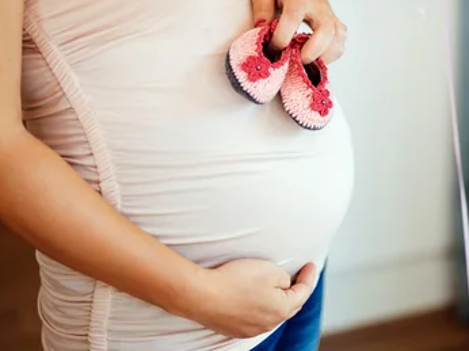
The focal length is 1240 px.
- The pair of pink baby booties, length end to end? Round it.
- Looks like 11 centimetres.
